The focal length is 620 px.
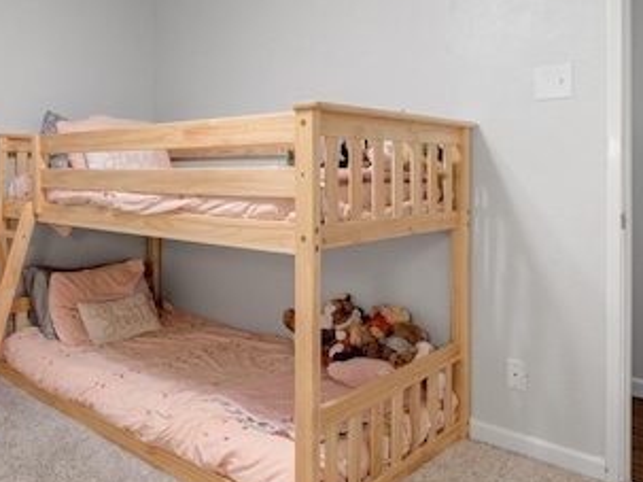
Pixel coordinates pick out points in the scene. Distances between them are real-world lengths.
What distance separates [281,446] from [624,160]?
1.44m

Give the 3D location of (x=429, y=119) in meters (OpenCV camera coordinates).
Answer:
(0.35, -0.42, 2.19)

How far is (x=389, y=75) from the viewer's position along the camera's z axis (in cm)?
266

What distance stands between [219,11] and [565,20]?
5.66ft

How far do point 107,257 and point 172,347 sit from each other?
2.67ft

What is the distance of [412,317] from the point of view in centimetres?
269

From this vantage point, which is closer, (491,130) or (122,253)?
(491,130)

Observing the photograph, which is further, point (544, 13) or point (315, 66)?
point (315, 66)

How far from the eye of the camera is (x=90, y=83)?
10.4ft

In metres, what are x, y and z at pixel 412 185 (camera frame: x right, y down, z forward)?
(0.29, -0.19, 2.15)

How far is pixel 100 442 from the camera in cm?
227

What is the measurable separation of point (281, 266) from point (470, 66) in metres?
1.30

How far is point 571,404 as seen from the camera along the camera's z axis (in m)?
2.38

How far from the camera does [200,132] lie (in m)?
1.86

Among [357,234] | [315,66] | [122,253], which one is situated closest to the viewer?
[357,234]

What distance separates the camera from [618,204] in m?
2.22

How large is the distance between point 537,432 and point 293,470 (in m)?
1.04

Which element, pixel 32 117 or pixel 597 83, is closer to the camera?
pixel 597 83

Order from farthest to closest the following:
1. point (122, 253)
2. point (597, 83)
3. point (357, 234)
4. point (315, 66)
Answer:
point (122, 253)
point (315, 66)
point (597, 83)
point (357, 234)

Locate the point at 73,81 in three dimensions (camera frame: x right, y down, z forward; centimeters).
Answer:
(-133, -85, 309)

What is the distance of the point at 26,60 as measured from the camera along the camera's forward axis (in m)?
2.86

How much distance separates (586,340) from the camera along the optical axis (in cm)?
233

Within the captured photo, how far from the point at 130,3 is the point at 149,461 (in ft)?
8.24
